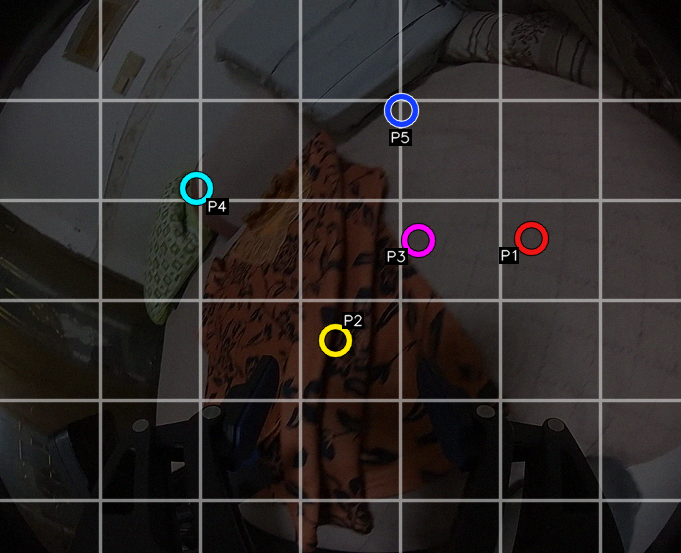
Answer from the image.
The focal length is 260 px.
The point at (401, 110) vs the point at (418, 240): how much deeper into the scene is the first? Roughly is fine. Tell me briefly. About 11 centimeters further away.
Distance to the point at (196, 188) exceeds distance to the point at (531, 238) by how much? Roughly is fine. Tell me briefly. Close to 53 centimeters.
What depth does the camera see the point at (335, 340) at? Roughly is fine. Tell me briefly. About 22 centimeters from the camera.
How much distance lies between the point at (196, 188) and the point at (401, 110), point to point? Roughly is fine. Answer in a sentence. It's about 65 centimeters.
